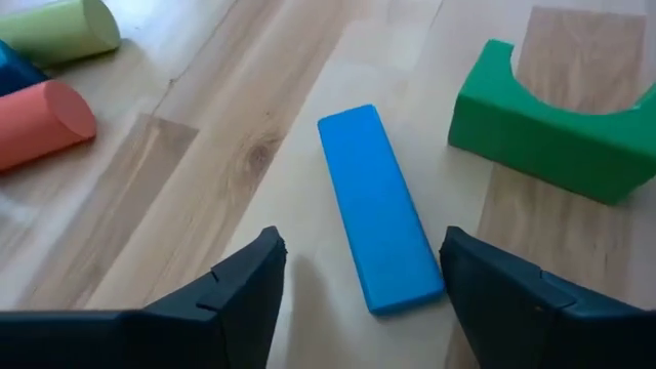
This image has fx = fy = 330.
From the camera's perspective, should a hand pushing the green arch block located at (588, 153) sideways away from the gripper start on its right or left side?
left
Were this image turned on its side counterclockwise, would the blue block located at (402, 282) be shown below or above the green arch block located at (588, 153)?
below
